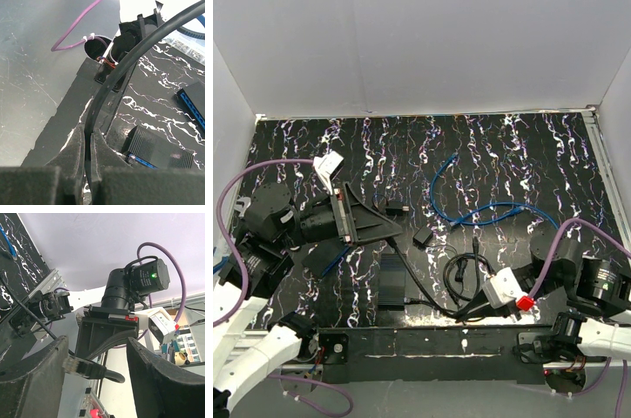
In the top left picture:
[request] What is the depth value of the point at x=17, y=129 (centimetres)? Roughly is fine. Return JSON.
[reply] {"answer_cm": 39}
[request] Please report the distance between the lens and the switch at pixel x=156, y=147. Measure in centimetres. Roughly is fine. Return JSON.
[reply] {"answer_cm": 43}
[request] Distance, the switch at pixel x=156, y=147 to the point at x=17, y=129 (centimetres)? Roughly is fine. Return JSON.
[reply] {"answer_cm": 29}
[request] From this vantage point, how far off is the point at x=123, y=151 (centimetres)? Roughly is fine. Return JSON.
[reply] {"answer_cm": 43}
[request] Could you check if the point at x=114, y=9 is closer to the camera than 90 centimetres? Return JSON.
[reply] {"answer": true}
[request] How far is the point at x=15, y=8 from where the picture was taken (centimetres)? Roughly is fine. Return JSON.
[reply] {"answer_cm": 54}
